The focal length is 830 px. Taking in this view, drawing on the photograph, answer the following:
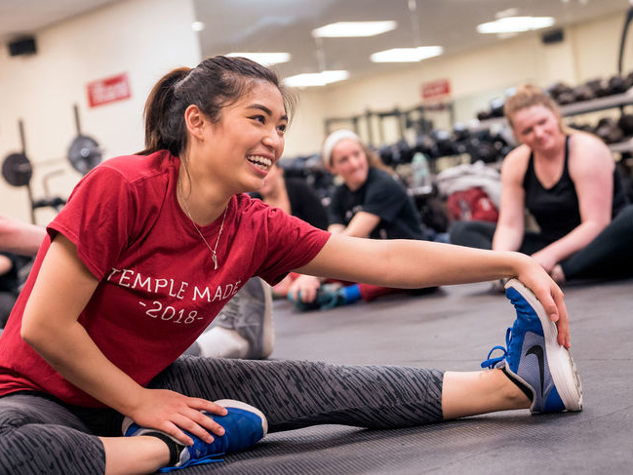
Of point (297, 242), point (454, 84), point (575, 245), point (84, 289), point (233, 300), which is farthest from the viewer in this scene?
point (454, 84)

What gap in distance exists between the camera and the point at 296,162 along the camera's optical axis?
24.5ft

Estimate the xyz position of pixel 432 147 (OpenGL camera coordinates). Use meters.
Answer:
(0.99, 0.77, -7.13)

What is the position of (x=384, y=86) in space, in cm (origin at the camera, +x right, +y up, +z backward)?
(65, 144, -792)

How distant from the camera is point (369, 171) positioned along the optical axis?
458 cm

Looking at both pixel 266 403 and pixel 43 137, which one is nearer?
pixel 266 403

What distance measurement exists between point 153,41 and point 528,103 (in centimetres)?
509

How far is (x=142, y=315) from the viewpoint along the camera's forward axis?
153cm

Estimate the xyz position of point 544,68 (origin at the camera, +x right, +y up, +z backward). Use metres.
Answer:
(2.17, 1.60, -7.95)

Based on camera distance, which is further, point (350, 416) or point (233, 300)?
point (233, 300)

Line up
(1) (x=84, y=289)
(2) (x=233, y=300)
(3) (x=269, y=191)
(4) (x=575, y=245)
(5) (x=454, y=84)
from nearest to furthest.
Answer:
(1) (x=84, y=289) → (2) (x=233, y=300) → (4) (x=575, y=245) → (3) (x=269, y=191) → (5) (x=454, y=84)

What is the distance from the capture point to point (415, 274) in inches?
66.4

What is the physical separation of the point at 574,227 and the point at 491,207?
155 cm

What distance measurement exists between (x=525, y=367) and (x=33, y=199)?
26.9ft

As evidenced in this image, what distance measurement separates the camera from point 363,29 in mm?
7920

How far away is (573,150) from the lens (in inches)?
147

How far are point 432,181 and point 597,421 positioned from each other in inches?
200

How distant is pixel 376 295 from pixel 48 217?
18.7 ft

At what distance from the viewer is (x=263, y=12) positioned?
7761mm

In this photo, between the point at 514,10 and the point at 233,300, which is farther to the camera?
the point at 514,10

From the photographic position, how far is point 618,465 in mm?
1271

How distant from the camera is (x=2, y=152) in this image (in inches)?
379

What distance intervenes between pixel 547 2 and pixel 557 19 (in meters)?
0.19
